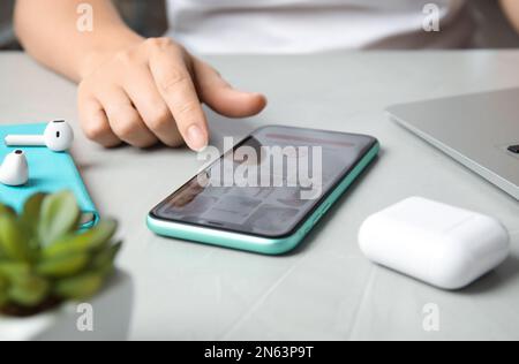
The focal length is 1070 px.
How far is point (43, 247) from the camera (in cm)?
36.2
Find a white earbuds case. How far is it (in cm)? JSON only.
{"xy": [435, 242], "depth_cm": 44.0}
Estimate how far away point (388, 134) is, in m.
0.616
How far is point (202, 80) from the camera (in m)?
0.628
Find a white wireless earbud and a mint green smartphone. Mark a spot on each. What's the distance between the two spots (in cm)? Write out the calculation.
White wireless earbud: pixel (47, 139), depth ≈ 57.0 cm
Mint green smartphone: pixel (265, 190), depth ≈ 51.5 cm
Difference across the image ≈ 11.9 cm
Depth difference = 57.0 − 51.5 = 5.5 cm
Distance = √(difference across the image² + depth difference²) = √(11.9² + 5.5²) = 13.1 cm
